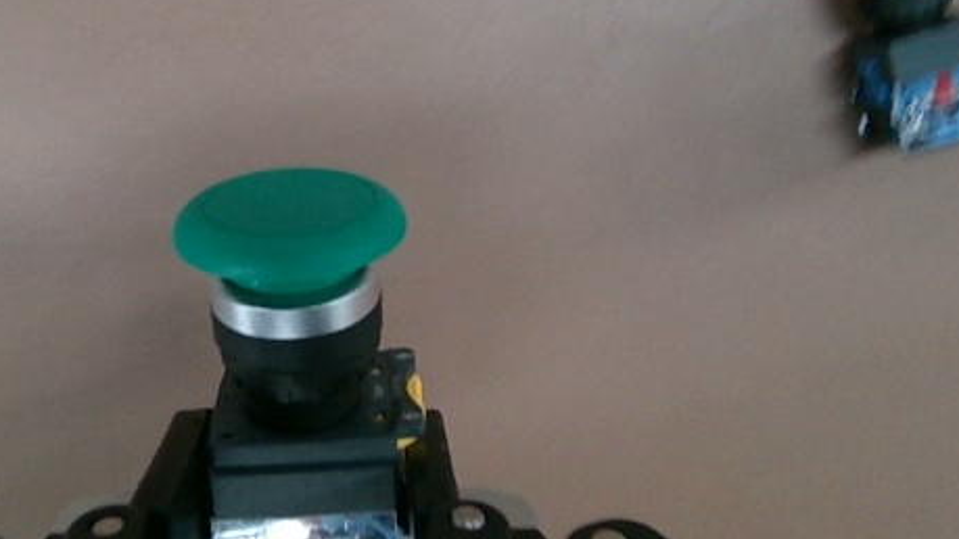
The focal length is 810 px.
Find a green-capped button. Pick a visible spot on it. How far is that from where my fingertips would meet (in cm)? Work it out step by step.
Where the fingertips would meet: pixel (306, 452), depth ≈ 16.4 cm
Green-capped button: pixel (293, 237), depth ≈ 13.0 cm
Forward = object depth − fingertip depth = 13.0 − 16.4 = -3.4 cm
Right of the fingertips ≈ 0.0 cm
Down from the fingertips ≈ -4.7 cm
Straight-line distance = √(forward² + right² + down²) = √((-3.4)² + 0.0² + (-4.7)²) = 5.8 cm
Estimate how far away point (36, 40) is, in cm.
32.4
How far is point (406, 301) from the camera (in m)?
0.327
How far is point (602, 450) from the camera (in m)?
0.329
